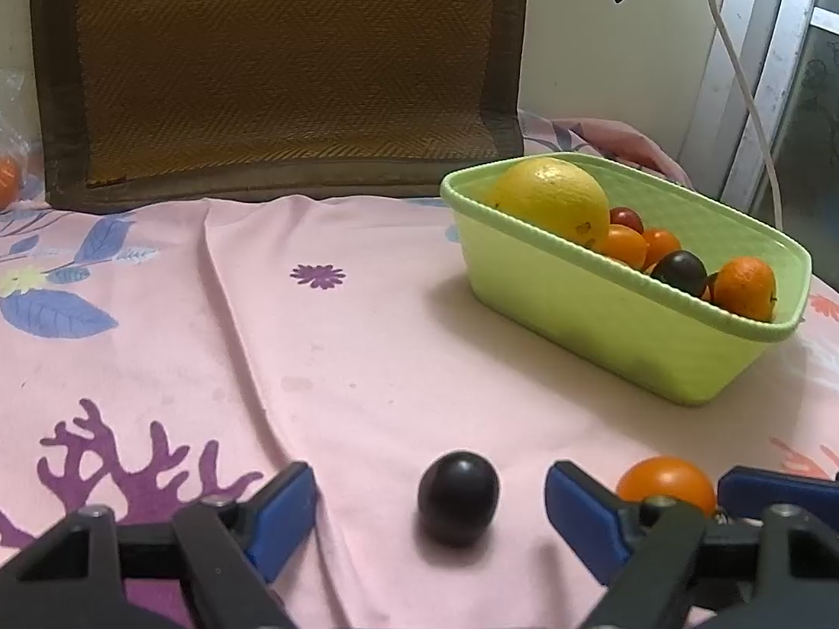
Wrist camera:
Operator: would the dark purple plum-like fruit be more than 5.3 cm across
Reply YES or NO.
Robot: NO
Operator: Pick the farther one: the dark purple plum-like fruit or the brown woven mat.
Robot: brown woven mat
